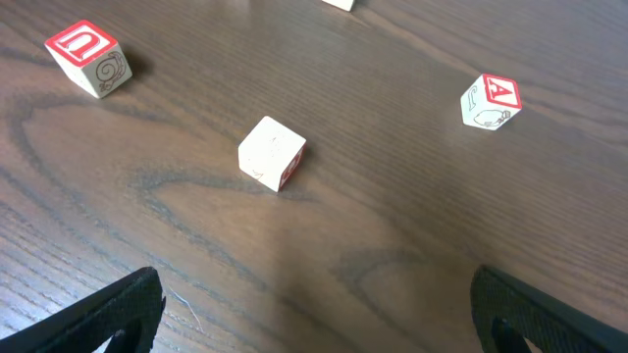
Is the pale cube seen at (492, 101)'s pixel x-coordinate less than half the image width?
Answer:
no
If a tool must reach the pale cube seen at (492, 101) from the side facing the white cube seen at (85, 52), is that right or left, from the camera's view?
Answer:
left
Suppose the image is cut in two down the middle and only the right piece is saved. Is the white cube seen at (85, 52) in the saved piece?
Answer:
no
